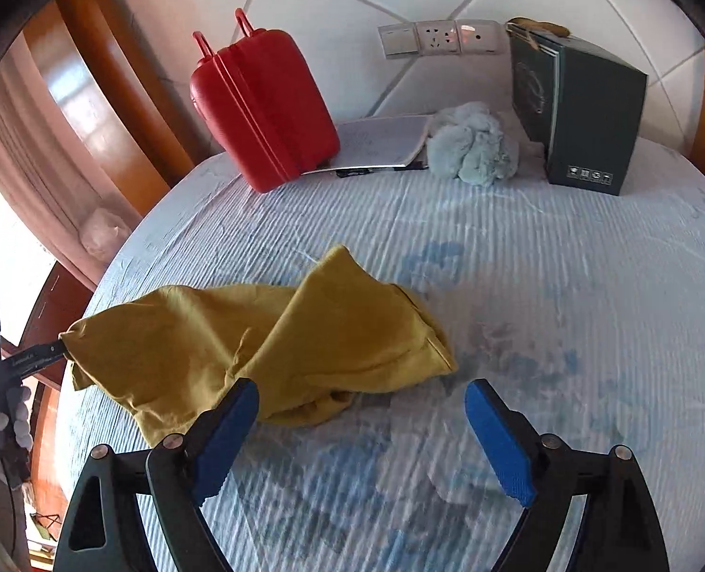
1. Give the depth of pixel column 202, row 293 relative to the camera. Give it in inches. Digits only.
11.5
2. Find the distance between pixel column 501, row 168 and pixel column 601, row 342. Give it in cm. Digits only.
21.2
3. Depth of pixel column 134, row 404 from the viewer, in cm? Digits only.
23.3
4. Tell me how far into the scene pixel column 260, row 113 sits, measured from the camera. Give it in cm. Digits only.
29.9
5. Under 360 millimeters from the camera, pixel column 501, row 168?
Yes
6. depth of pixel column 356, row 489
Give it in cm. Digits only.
17.6
